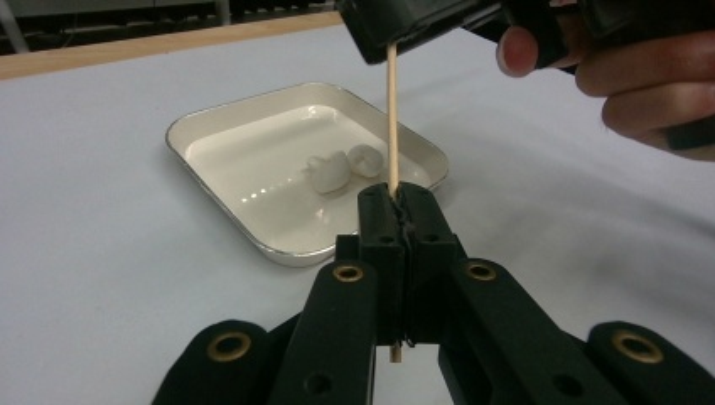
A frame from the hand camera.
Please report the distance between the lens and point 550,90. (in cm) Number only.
42.1
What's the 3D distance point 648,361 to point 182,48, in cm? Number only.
48.2
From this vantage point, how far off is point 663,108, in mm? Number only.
134
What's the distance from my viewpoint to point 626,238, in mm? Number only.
251
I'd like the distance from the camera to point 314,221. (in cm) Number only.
22.1
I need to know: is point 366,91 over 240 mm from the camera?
yep
